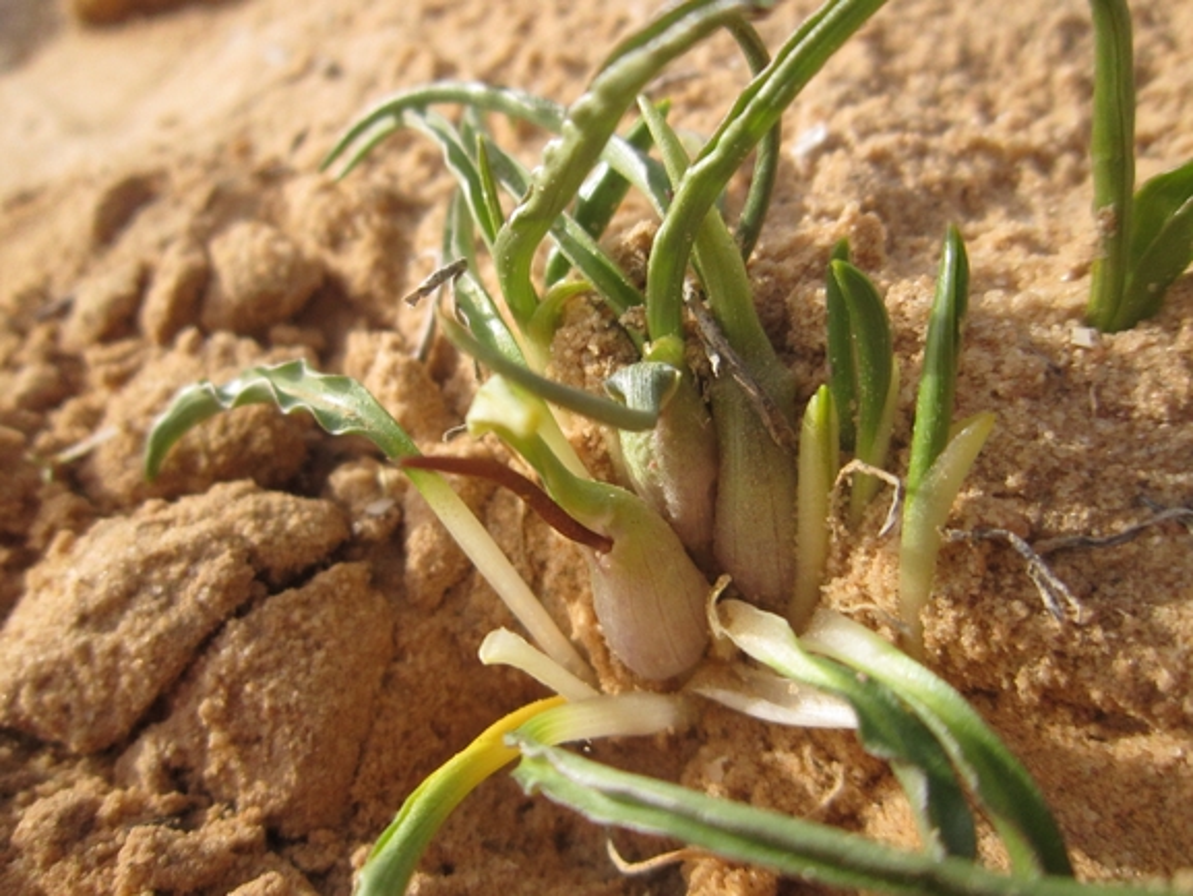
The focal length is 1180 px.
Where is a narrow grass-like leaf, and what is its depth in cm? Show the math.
Location: (774, 839)
Endpoints: (519, 777), (1171, 894)
Apparent size = sqrt((1171 - 519)**2 + (894 - 777)**2) = 662 px
Actual size ~ 5.6 cm
Distance from the camera = focal length * actual size / apparent size = 1180 * 5.6 / 662 = 10.0 cm
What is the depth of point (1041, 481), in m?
0.121
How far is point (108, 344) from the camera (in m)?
0.188
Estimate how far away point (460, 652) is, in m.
0.148
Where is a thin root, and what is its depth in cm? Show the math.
Location: (1034, 570)
Endpoints: (945, 530), (1084, 613)
Apparent size = sqrt((1084 - 945)**2 + (613 - 530)**2) = 162 px
Actual size ~ 1.6 cm
Distance from the camera = focal length * actual size / apparent size = 1180 * 1.6 / 162 = 11.7 cm
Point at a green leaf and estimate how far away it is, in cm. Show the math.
Location: (393, 443)
Endpoints: (191, 385), (592, 675)
Apparent size = sqrt((592 - 191)**2 + (675 - 385)**2) = 495 px
Actual size ~ 5.9 cm
Distance from the camera = focal length * actual size / apparent size = 1180 * 5.9 / 495 = 14.1 cm
